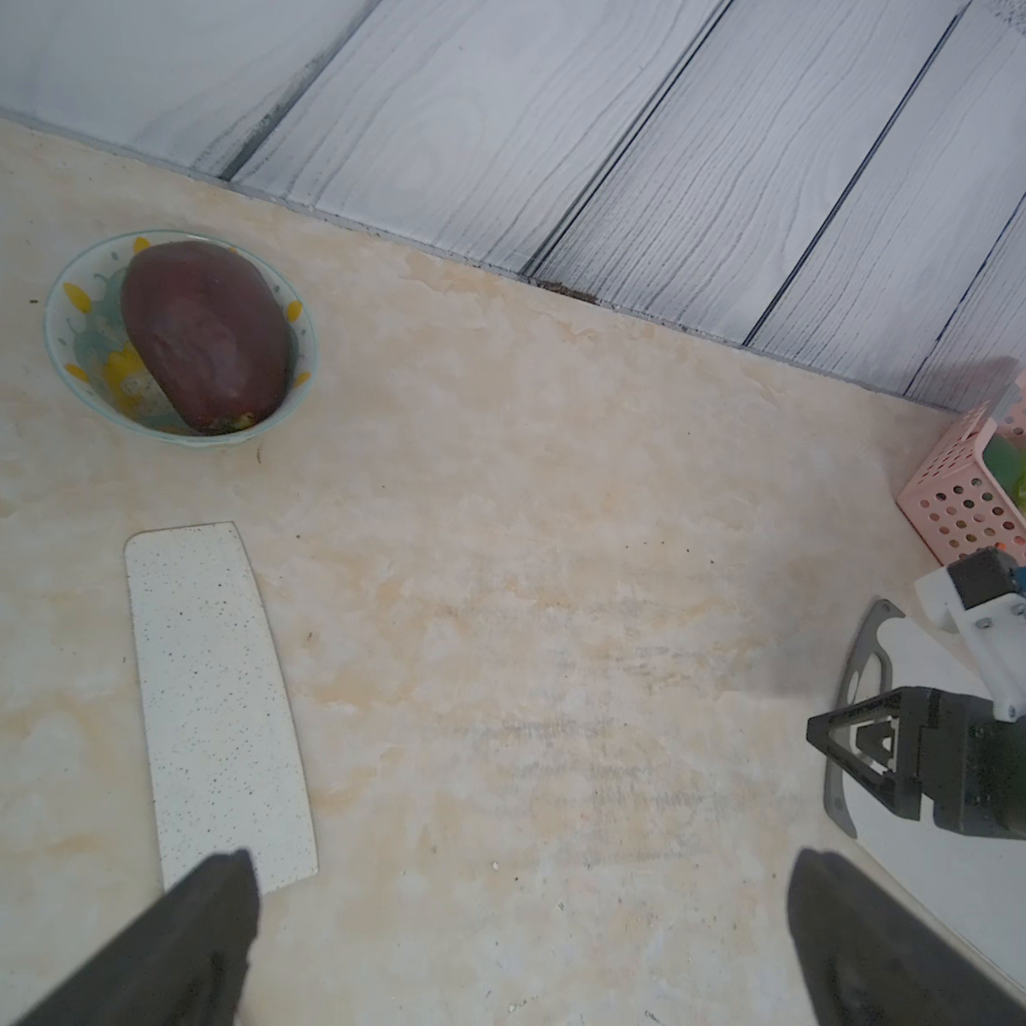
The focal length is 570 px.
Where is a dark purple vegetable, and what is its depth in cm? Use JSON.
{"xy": [204, 322], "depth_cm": 27.0}
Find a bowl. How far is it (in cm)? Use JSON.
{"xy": [90, 350], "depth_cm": 28.4}
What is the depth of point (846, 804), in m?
0.417
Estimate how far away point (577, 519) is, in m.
0.407
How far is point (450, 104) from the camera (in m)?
0.362
